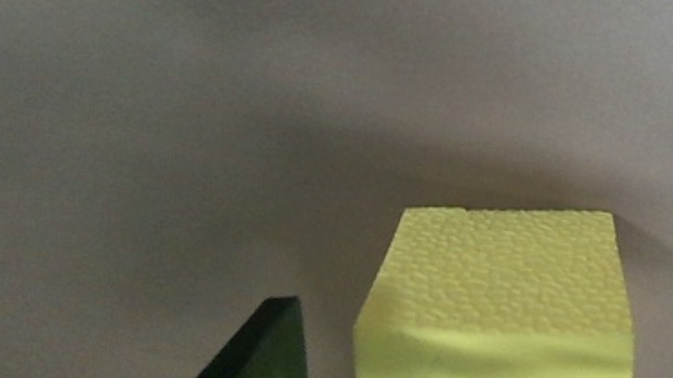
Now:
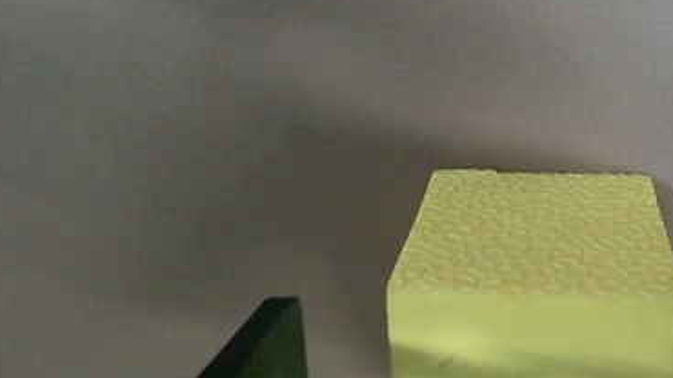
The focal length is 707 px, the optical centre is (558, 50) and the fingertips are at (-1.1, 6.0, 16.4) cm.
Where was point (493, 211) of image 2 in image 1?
[459, 250]
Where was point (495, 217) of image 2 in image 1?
[461, 256]
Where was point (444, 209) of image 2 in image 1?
[413, 249]
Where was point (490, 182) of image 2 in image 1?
[458, 220]
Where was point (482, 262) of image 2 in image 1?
[445, 302]
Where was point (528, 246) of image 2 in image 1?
[489, 285]
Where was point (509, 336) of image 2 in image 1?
[468, 370]
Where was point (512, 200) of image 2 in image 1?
[477, 239]
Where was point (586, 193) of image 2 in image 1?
[549, 231]
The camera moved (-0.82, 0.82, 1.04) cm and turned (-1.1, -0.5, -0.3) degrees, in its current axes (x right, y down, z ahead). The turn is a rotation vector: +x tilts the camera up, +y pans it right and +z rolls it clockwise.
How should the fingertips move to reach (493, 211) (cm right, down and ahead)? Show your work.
Match in image 1: (459, 250)
Lens distortion: small
Corrected for the turn = (459, 250) rotated by (1.1, 0.5, 0.3) degrees = (465, 235)
Shift in x = 465 − 493 = -28 px
Pixels from centre = 465 − 558 = -93 px
Depth = (focal length × move right − pixels from centre × move ahead) ÷ shift = (707 × (-0.82) − (-93) × 1.04) ÷ (-28) = (-579.74 − (-96.72)) ÷ (-28) = -483.02 ÷ (-28) = 17.3 cm
Right of the camera = (x − centre x) × depth ÷ focal length = (493 − 558) × 17.3 ÷ 707 = -1.6 cm
Down from the camera = (y − centre y) × depth ÷ focal length = (211 − 50) × 17.3 ÷ 707 = 3.9 cm
Offset = (right, down, depth) − fingertips = (-1.6, 3.9, 17.3) − (-1.1, 6.0, 16.4) = (-0.5, -2.1, 0.9) cm
Would the fingertips close on that exact spot? no
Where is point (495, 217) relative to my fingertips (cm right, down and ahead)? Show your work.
Match in image 1: (461, 256)
Lens distortion: small
Corrected for the turn = (461, 256) rotated by (1.1, 0.5, 0.3) degrees = (467, 241)
Shift in x = 467 − 495 = -28 px
Pixels from centre = 467 − 558 = -91 px
Depth = (focal length × move right − pixels from centre × move ahead) ÷ shift = (707 × (-0.82) − (-91) × 1.04) ÷ (-28) = (-579.74 − (-94.64)) ÷ (-28) = -485.1 ÷ (-28) = 17.3 cm
Right of the camera = (x − centre x) × depth ÷ focal length = (495 − 558) × 17.3 ÷ 707 = -1.5 cm
Down from the camera = (y − centre y) × depth ÷ focal length = (217 − 50) × 17.3 ÷ 707 = 4.1 cm
Offset = (right, down, depth) − fingertips = (-1.5, 4.1, 17.3) − (-1.1, 6.0, 16.4) = (-0.4, -1.9, 0.9) cm
Would the fingertips close on that exact spot? maybe
